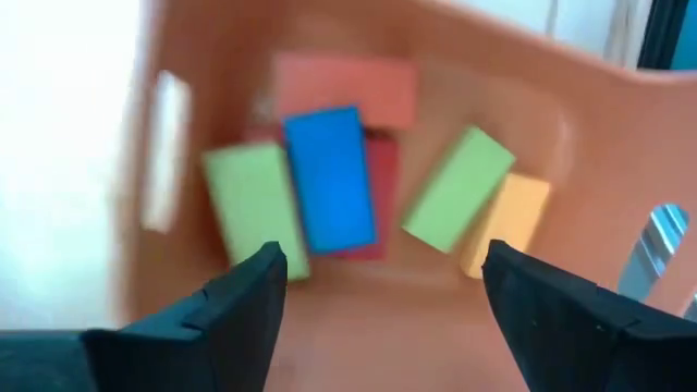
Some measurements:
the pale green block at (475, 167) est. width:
29 mm.
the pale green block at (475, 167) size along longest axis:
59 mm.
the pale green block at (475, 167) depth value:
163 mm.
